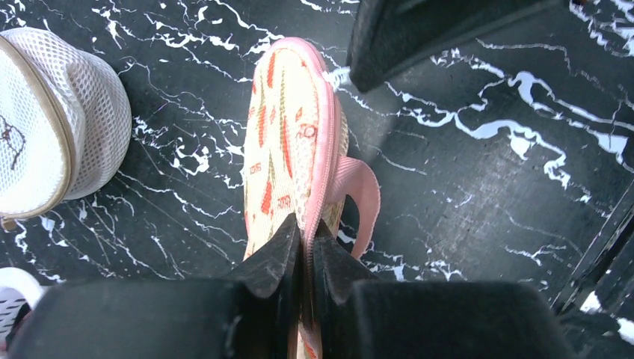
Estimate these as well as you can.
Depth of the point at (332, 192) from the viewer?
A. 0.13 metres B. 0.24 metres C. 0.04 metres D. 0.07 metres
-> A. 0.13 metres
The point at (596, 151) is how far from the camera?
A. 0.24 metres B. 0.14 metres
-> A. 0.24 metres
Estimate the camera's range to the point at (457, 198).
A. 0.26 metres B. 0.55 metres
-> A. 0.26 metres
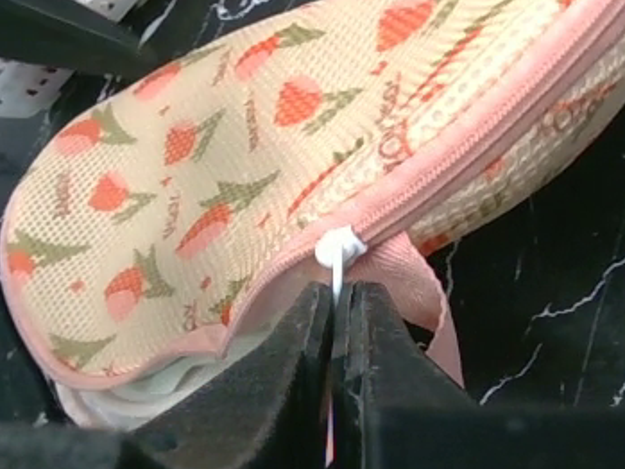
Depth of the point at (536, 31) from the viewer?
A. 0.28 metres B. 0.14 metres
-> B. 0.14 metres
The point at (616, 156) is how far from the camera?
A. 0.11 metres B. 0.23 metres C. 0.05 metres
-> B. 0.23 metres
Estimate the camera's range to the point at (522, 271).
A. 0.24 metres B. 0.16 metres
-> A. 0.24 metres
